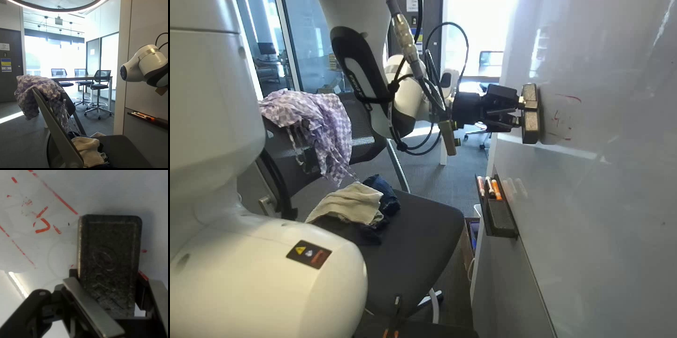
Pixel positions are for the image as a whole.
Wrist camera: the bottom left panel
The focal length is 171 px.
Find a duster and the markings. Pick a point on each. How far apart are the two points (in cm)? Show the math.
Duster: pixel (110, 240), depth ~ 13.5 cm
Markings: pixel (48, 226), depth ~ 18.1 cm
Offset across the image ~ 5.8 cm
Depth offset = 18.1 - 13.5 = 4.6 cm
Straight-line distance = sqrt(offset across the image**2 + depth offset**2) = sqrt(5.8**2 + 4.6**2) = 7.4 cm
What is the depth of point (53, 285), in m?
0.19
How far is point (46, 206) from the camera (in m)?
0.18
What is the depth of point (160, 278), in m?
0.17
